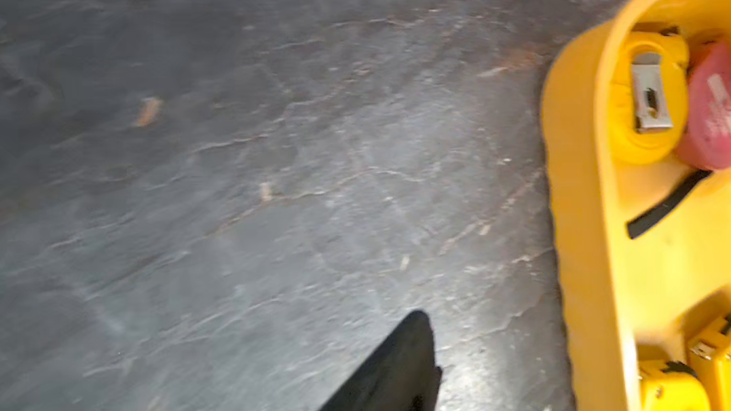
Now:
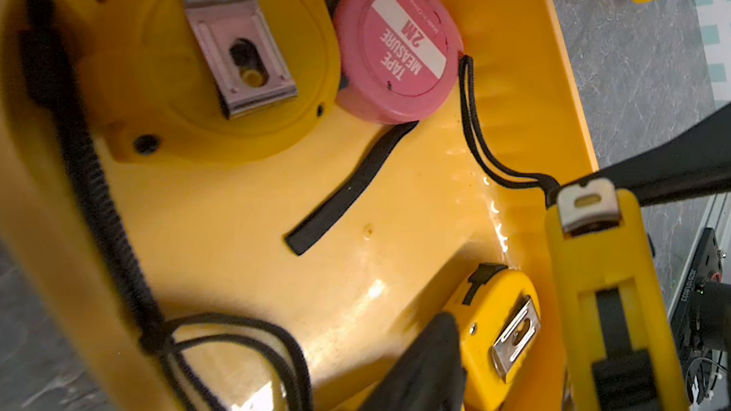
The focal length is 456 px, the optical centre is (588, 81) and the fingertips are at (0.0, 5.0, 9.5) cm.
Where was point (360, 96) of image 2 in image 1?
[689, 142]
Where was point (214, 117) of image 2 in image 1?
[631, 130]
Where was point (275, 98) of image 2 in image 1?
[660, 127]
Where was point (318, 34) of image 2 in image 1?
[682, 94]
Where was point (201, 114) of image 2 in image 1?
[626, 126]
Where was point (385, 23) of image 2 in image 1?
[712, 94]
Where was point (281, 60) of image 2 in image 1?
[665, 105]
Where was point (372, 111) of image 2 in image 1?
[693, 154]
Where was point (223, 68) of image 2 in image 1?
[642, 103]
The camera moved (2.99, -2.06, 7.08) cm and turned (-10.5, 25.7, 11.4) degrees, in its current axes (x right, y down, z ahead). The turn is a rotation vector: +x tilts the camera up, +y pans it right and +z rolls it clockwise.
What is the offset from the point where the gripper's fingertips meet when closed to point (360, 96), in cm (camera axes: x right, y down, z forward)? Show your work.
In image 1: (689, 142)
Lens distortion: small
With the camera's turn undone = (689, 142) rotated by (10.5, -25.7, -11.4) degrees = (483, 57)
Parallax in x = 483 − 360 = 123 px
Pixels from centre = 483 − 588 = -105 px
Depth = (focal length × move right − pixels from centre × move ahead) ÷ parallax = (456 × 2.99 − (-105) × 7.08) ÷ 123 = (1363.44 − (-743.4)) ÷ 123 = 2106.84 ÷ 123 = 17.1 cm
Right of the camera = (x − centre x) × depth ÷ focal length = (360 − 588) × 17.1 ÷ 456 = -8.6 cm
Down from the camera = (y − centre y) × depth ÷ focal length = (96 − 81) × 17.1 ÷ 456 = 0.6 cm
From the fingertips = (right, down, depth) − fingertips = (-8.6, 0.6, 17.1) − (0.0, 5.0, 9.5) = (-8.6, -4.4, 7.6) cm
Would the fingertips close on that exact spot? no
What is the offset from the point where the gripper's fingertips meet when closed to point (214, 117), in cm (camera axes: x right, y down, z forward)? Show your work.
In image 1: (631, 130)
Lens distortion: small
With the camera's turn undone = (631, 130) rotated by (10.5, -25.7, -11.4) degrees = (421, 57)
Parallax in x = 421 − 214 = 207 px
Pixels from centre = 421 − 588 = -167 px
Depth = (focal length × move right − pixels from centre × move ahead) ÷ parallax = (456 × 2.99 − (-167) × 7.08) ÷ 207 = (1363.44 − (-1182.36)) ÷ 207 = 2545.8 ÷ 207 = 12.3 cm
Right of the camera = (x − centre x) × depth ÷ focal length = (214 − 588) × 12.3 ÷ 456 = -10.1 cm
Down from the camera = (y − centre y) × depth ÷ focal length = (117 − 81) × 12.3 ÷ 456 = 1.0 cm
From the fingertips = (right, down, depth) − fingertips = (-10.1, 1.0, 12.3) − (0.0, 5.0, 9.5) = (-10.1, -4.0, 2.8) cm
Would the fingertips close on that exact spot? no
